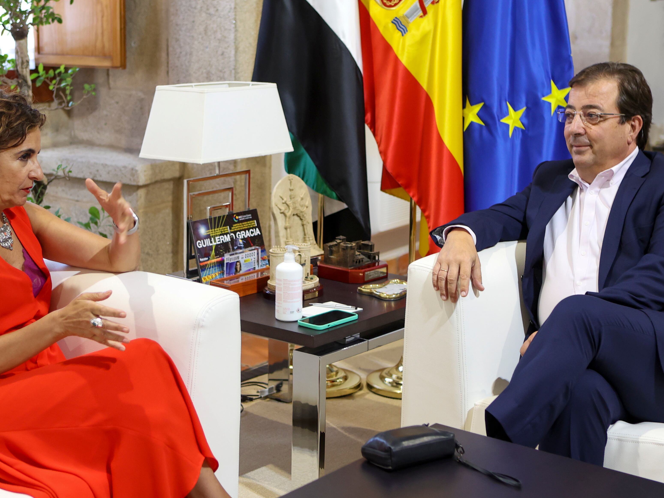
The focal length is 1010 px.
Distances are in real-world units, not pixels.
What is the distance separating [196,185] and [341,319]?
583 mm

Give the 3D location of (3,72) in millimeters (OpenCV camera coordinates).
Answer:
(-1156, -620, 3526)

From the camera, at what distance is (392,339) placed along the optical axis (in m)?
2.71

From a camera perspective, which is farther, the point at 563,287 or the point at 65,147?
the point at 65,147

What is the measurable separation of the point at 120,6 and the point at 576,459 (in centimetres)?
264

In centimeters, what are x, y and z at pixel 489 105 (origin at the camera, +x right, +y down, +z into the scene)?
(55, -50, 353)

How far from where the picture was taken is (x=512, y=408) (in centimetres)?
213

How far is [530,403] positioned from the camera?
2.14m

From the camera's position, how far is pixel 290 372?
2741 millimetres

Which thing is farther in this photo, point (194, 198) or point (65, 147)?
point (65, 147)

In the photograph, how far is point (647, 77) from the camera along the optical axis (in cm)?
614

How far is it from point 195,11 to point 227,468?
2255 mm

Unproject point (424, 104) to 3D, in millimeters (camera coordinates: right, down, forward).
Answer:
(321, -502, 3514)

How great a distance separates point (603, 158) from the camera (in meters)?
2.52

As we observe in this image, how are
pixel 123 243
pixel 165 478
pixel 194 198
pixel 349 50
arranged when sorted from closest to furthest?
pixel 165 478 → pixel 123 243 → pixel 194 198 → pixel 349 50

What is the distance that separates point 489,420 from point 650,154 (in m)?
0.87

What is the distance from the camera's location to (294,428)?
2.56 meters

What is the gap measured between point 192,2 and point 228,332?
2.11 meters

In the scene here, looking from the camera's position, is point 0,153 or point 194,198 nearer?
point 0,153

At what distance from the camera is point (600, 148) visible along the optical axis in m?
2.50

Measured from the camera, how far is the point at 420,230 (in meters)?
3.80

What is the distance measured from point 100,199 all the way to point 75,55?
1962 mm

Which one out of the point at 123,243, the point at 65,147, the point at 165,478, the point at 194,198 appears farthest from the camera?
the point at 65,147
